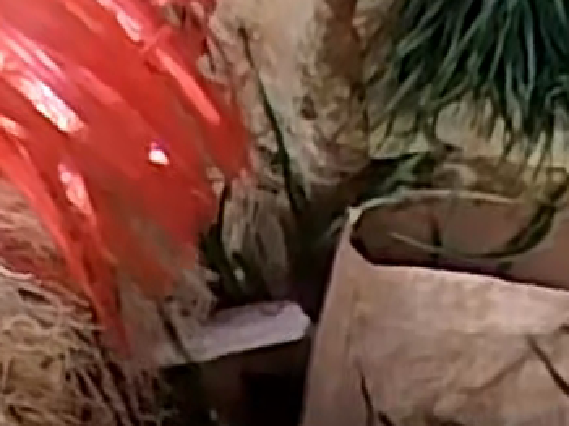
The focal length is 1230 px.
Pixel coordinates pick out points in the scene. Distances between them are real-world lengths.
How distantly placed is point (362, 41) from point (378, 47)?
0.025 m

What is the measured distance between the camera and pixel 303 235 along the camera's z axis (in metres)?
1.324

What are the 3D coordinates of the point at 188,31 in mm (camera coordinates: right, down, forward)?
(-59, -113, 767)

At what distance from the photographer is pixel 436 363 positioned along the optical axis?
3.675 feet

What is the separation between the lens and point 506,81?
1446 millimetres

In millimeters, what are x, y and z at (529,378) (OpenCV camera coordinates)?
(223, 150, 1116)

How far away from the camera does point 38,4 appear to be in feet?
2.120

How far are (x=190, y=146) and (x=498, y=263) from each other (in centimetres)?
63.1

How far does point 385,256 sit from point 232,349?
0.933 ft

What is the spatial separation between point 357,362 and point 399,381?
0.146 ft

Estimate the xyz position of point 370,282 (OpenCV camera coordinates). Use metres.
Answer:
(0.082, 0.066, 1.168)

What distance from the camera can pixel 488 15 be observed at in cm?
149.2

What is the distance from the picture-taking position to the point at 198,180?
71.3 cm

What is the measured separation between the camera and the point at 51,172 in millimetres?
620

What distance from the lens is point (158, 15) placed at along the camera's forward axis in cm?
71.5

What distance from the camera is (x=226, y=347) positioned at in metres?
1.014

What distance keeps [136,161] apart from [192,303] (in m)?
0.331
